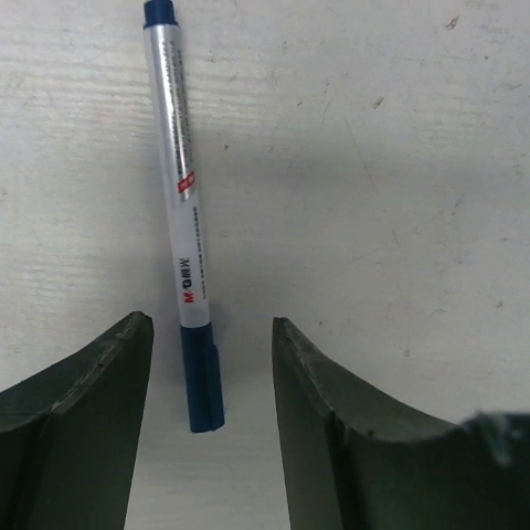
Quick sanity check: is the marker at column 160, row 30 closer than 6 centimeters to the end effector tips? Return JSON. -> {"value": false}
